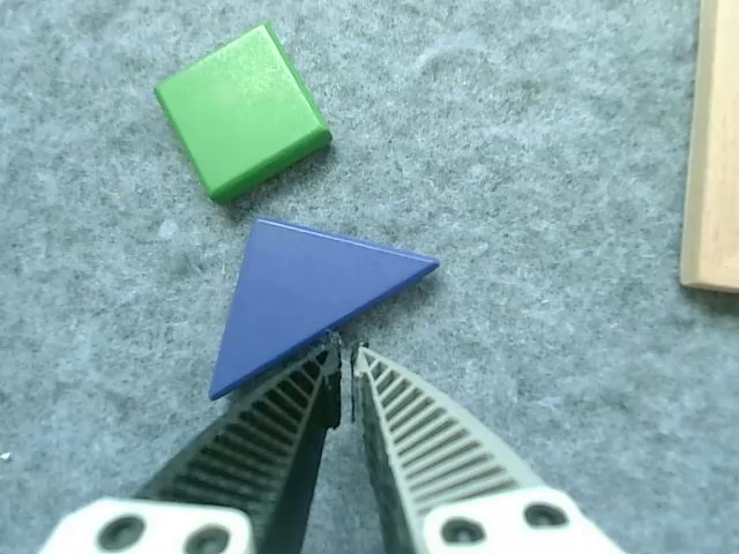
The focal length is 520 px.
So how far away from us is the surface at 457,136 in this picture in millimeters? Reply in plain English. Relative to the camera, the surface at 457,136 sits at a depth of 137 millimetres.
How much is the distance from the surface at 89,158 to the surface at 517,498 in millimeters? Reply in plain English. The distance from the surface at 89,158 to the surface at 517,498 is 138 millimetres.
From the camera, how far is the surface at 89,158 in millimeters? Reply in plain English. The camera sees the surface at 89,158 at a depth of 146 millimetres.
